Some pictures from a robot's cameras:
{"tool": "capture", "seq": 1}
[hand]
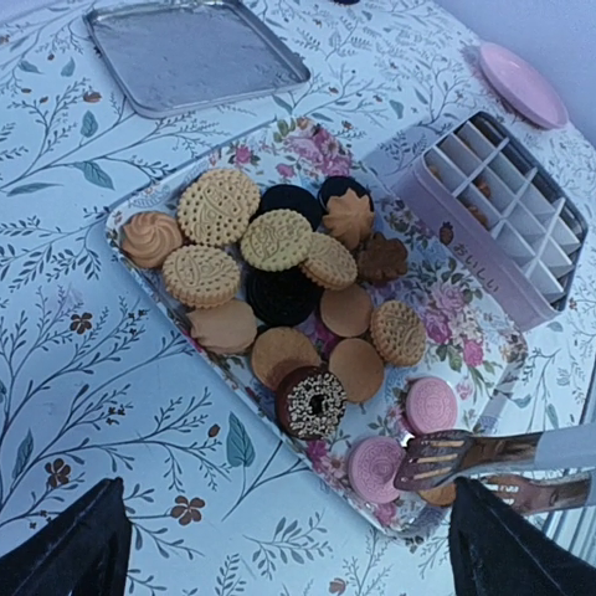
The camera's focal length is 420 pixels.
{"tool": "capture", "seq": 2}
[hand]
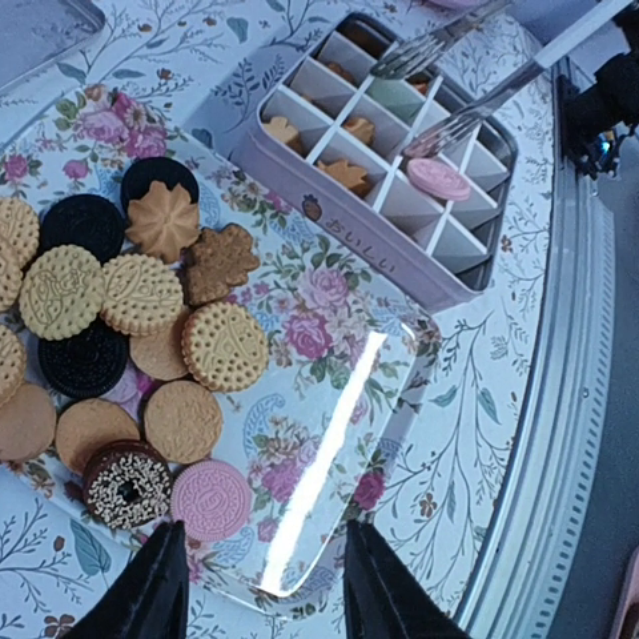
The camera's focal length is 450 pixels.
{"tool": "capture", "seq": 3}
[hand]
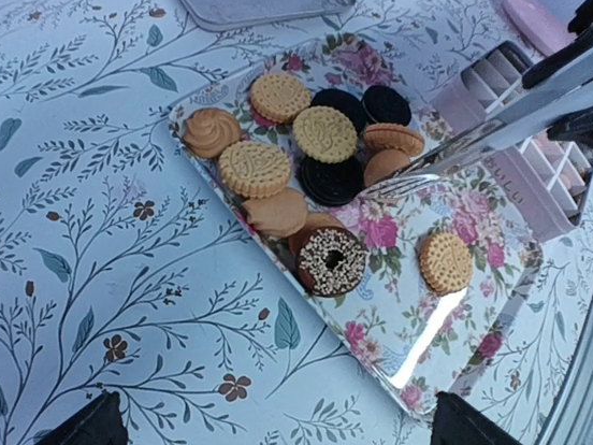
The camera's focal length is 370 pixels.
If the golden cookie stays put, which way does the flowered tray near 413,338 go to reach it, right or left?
Left.

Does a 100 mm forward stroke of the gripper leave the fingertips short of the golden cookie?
Yes.

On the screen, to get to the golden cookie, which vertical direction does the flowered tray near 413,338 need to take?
Up.

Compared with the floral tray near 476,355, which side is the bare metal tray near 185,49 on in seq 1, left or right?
Left.

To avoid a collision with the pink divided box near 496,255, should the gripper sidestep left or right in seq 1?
Left.

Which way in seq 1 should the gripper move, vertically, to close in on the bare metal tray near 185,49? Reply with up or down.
Up.

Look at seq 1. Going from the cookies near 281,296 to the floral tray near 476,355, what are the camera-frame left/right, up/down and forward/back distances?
157 mm to the right; 49 mm down; 51 mm forward.

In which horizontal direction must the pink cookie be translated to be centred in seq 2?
Right.

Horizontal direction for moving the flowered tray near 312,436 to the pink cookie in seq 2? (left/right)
Left.

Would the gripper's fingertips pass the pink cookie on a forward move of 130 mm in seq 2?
Yes.

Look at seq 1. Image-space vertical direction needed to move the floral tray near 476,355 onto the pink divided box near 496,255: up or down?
Up.

